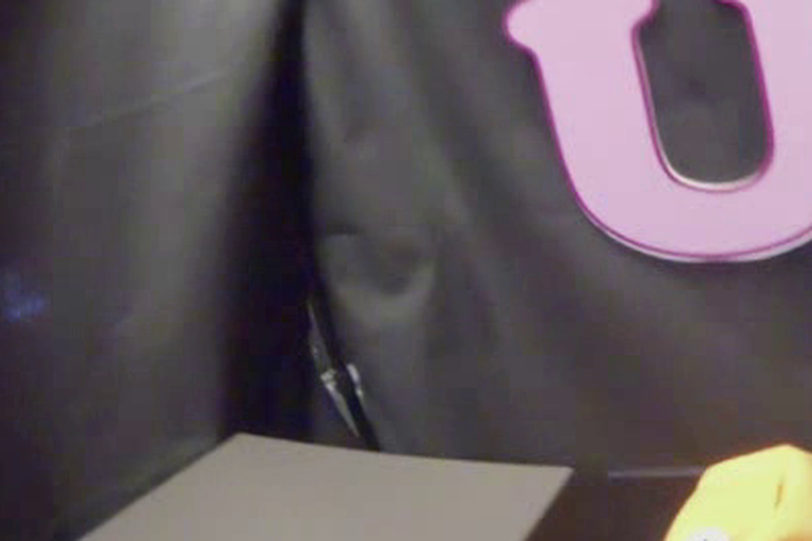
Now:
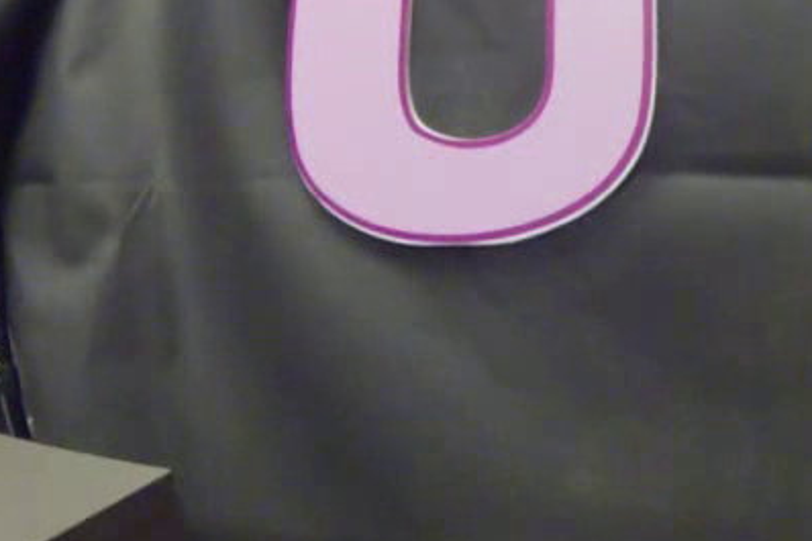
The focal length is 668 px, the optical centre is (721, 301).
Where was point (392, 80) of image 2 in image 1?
[648, 145]
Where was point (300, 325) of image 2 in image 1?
[603, 318]
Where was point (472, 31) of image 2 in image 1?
[703, 101]
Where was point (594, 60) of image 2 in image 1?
[804, 126]
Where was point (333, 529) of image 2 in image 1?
[633, 456]
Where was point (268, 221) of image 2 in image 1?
[557, 243]
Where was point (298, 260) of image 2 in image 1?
[595, 273]
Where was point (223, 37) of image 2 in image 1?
[478, 106]
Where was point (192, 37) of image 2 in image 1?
[447, 106]
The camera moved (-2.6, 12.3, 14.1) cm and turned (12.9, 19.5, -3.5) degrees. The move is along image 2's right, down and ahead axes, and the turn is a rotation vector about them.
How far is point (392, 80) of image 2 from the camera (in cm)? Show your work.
Match in image 1: (648, 145)
Lens distortion: too large to triangulate
Depth ≈ 37.6 cm
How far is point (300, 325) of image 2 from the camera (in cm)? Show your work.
Match in image 1: (603, 318)
Lens distortion: too large to triangulate
Depth ≈ 41.4 cm
